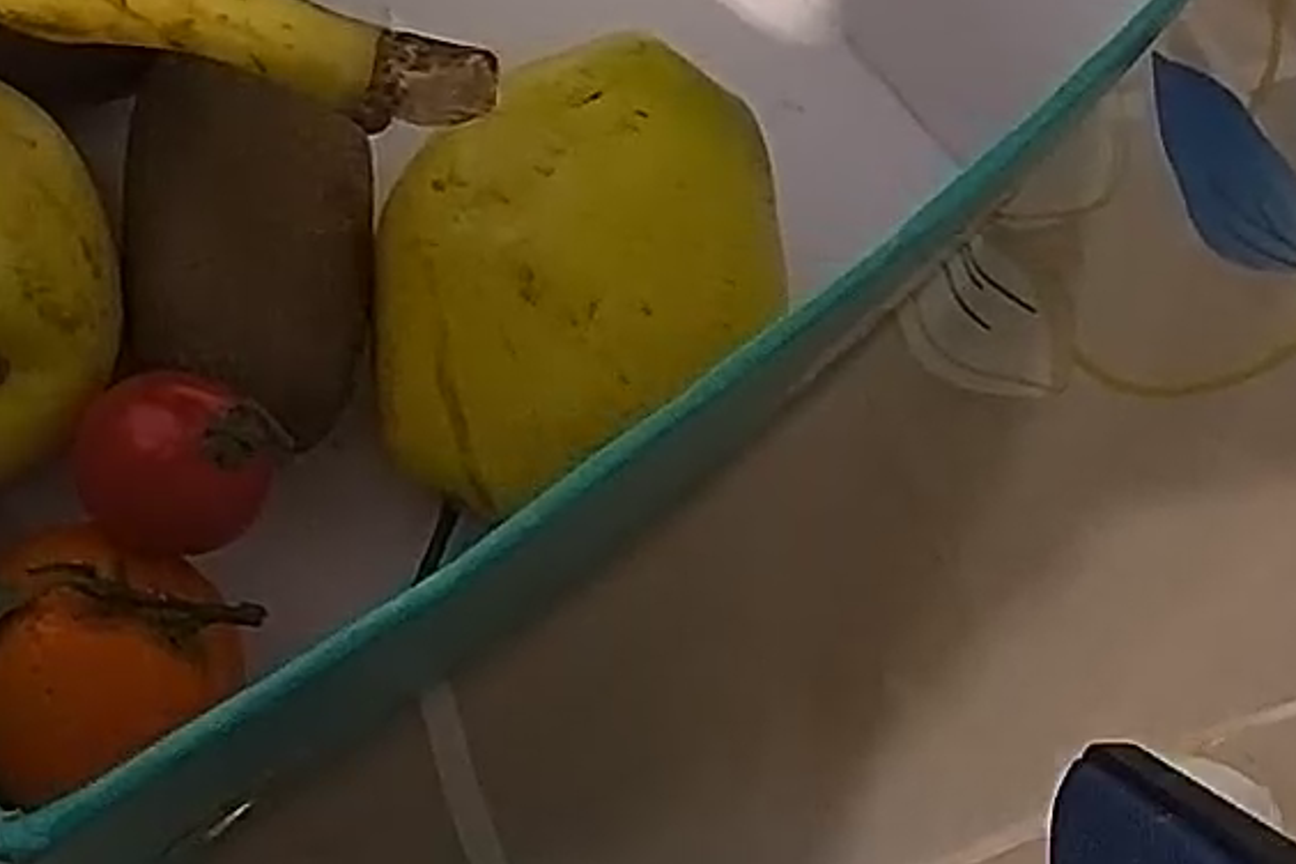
Query: Does the small red tomato near x=166, y=453 measure under 1 centimeter across?
Result: no
Query: Horizontal centring check: should the orange near x=102, y=651 move left or right, with the camera held still?
Result: right
Query: For reaching the small red tomato near x=166, y=453, does the orange near x=102, y=651 go up or down in the picture?
Result: up
Query: For horizontal centring in the photo, must the small red tomato near x=166, y=453 travel left or right?
Result: right
